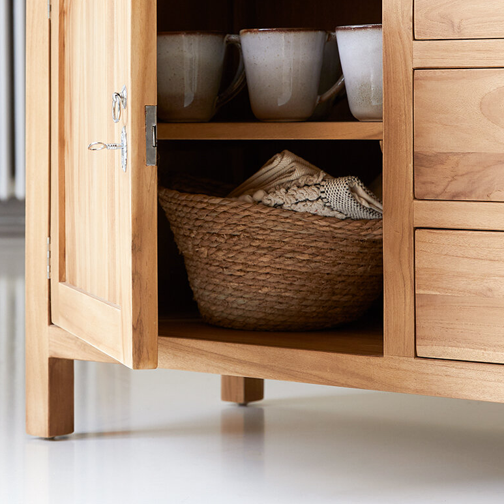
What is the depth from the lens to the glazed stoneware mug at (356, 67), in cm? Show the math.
Edge pixels: (358, 25), (360, 121)
Real size across the view ≈ 10.5 cm
Apparent size = √((360 - 358)² + (121 - 25)²) = 96 px
Focal length ≈ 1970 px
Depth = focal length · real size / apparent size = 1970 · 10.5 / 96 = 215.5 cm
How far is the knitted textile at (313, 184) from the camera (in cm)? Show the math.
Edge pixels: (236, 187), (382, 216)
Real size across the view ≈ 16.8 cm
Apparent size = √((382 - 236)² + (216 - 187)²) = 149 px
Depth = focal length · real size / apparent size = 1970 · 16.8 / 149 = 222.1 cm
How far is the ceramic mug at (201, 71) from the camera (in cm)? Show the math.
Edge pixels: (201, 32), (201, 121)
Real size across the view ≈ 10.1 cm
Apparent size = 121 - 32 = 89 px
Depth = focal length · real size / apparent size = 1970 · 10.1 / 89 = 223.6 cm
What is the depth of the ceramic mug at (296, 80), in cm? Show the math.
Edge pixels: (245, 77), (342, 77)
Real size across the view ≈ 10.9 cm
Apparent size = 342 - 245 = 97 px
Depth = focal length · real size / apparent size = 1970 · 10.9 / 97 = 221.4 cm
